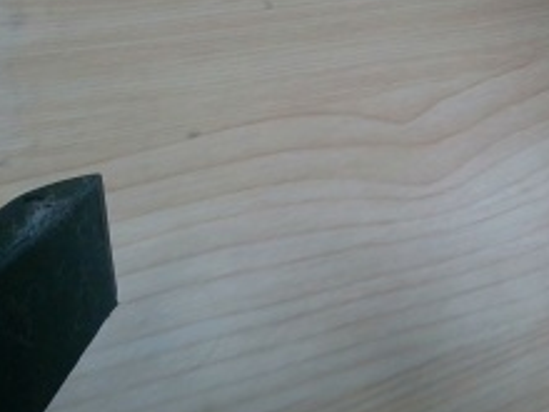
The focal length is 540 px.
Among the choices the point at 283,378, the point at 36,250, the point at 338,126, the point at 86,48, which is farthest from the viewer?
the point at 86,48

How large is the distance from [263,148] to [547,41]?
0.12 meters

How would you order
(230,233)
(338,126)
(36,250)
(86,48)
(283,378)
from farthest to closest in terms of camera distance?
(86,48), (338,126), (230,233), (283,378), (36,250)

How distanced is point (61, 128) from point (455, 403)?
137 millimetres

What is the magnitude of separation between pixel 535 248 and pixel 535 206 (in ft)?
0.05

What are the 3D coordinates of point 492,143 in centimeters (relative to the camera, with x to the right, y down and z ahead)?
(7.0, -2.0, 16.7)

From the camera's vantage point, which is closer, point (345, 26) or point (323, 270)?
point (323, 270)

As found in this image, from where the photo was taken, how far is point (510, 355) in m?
0.13

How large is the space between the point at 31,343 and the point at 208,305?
67mm

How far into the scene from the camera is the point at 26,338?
7.2cm

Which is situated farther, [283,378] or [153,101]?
[153,101]

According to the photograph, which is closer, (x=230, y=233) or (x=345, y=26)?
(x=230, y=233)

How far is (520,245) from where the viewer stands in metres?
0.15

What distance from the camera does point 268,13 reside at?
0.672 ft

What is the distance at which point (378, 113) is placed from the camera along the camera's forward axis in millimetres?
175

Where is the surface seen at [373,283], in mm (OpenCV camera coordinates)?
(26, 20, 141)

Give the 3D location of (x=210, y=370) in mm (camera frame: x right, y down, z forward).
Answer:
(-14, 38, 130)

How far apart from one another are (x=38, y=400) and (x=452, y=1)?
0.20 meters

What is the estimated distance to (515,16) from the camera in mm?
204

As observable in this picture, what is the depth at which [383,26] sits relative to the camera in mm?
201

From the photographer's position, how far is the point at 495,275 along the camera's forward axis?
0.462 ft

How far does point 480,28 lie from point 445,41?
0.02 metres

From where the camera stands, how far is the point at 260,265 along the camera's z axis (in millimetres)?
145
